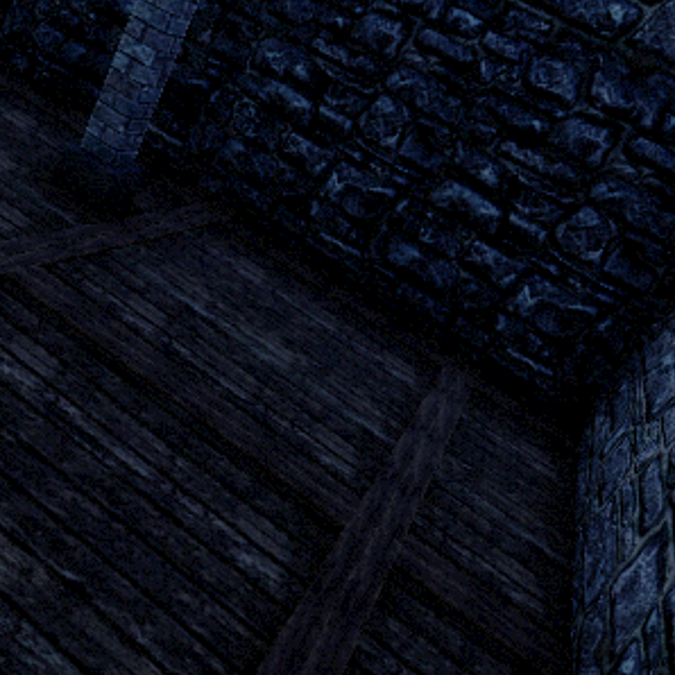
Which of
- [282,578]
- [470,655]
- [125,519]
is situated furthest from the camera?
[470,655]

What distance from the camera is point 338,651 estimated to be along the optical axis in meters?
3.41

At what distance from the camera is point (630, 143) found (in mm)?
6690

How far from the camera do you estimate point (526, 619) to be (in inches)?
171

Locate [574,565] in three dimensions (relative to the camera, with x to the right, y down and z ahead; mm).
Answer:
(1541, 1481, 5173)

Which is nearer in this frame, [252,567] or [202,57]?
[252,567]

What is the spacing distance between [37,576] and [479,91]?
19.3ft

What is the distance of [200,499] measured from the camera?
150 inches

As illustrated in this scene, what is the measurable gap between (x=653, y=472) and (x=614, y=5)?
14.4 ft

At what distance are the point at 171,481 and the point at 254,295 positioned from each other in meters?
2.73

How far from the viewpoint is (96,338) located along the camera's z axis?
4.44 m

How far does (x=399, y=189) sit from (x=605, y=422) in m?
2.88

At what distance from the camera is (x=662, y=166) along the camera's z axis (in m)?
6.64

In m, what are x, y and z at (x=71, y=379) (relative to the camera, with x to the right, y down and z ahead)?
(-1.53, 0.23, 4.04)

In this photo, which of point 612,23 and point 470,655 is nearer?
point 470,655

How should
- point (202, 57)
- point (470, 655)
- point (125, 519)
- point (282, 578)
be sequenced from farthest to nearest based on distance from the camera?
point (202, 57) > point (470, 655) > point (282, 578) > point (125, 519)

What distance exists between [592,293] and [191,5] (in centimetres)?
445

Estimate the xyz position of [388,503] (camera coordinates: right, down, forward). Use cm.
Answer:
(29, 99, 458)

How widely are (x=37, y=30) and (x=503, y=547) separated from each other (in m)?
7.54

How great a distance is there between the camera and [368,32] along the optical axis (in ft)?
23.3

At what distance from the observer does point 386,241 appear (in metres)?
7.53

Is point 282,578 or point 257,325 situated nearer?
point 282,578

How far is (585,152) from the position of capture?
6852 millimetres
